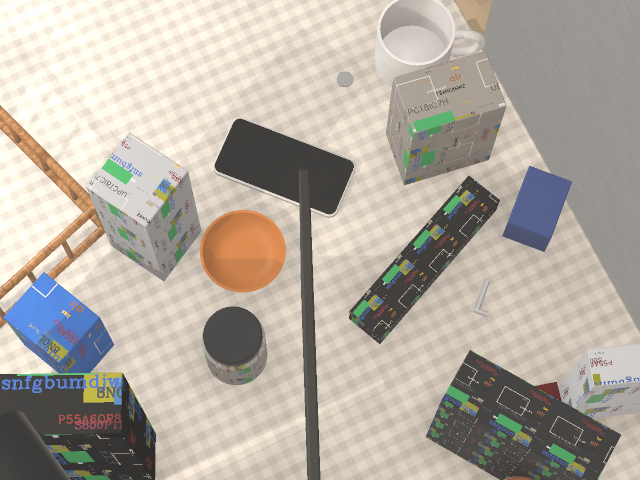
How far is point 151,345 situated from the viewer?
5.505 feet

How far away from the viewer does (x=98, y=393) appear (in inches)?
53.01

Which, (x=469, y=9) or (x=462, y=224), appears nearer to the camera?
(x=462, y=224)

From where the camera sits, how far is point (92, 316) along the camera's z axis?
1.559 metres

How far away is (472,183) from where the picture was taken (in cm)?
169.5

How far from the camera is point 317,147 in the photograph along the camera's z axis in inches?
68.37

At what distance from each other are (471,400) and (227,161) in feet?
1.451

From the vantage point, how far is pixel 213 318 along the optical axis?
1584 mm

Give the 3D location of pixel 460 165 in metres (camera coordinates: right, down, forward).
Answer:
(0.157, -0.083, 1.727)

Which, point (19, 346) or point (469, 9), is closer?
point (19, 346)

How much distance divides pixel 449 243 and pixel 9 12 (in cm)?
57.7

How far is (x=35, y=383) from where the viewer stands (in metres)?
1.349

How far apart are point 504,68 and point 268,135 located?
1037mm

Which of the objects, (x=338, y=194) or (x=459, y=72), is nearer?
(x=459, y=72)

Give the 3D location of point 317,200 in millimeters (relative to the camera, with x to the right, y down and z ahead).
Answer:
(-3, -44, 1718)

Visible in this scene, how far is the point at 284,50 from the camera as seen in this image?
1.779m

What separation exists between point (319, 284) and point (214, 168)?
0.176m
